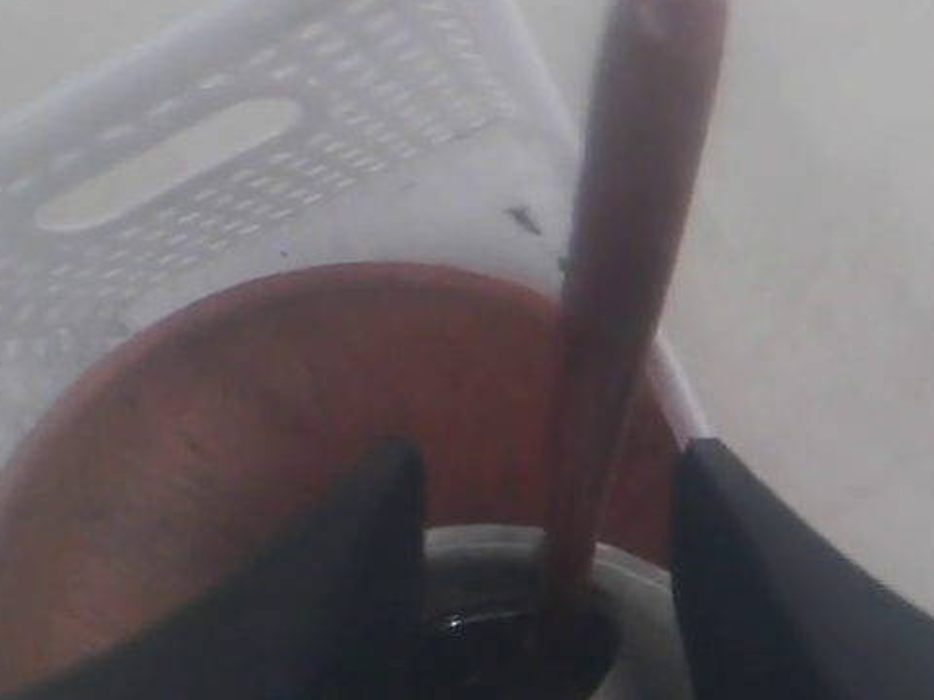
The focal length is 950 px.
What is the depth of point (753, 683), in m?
0.084
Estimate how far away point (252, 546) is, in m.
0.191
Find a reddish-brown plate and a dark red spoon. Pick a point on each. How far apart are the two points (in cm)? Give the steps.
Reddish-brown plate: pixel (233, 412), depth: about 18.5 cm
Dark red spoon: pixel (617, 279), depth: about 21.7 cm
Offset in the image plane: about 8.1 cm
Depth offset = 21.7 - 18.5 = 3.2 cm
Straight-line distance = sqrt(offset in the image plane^2 + depth offset^2) = sqrt(8.1^2 + 3.2^2) = 8.7 cm
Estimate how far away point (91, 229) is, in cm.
19.1
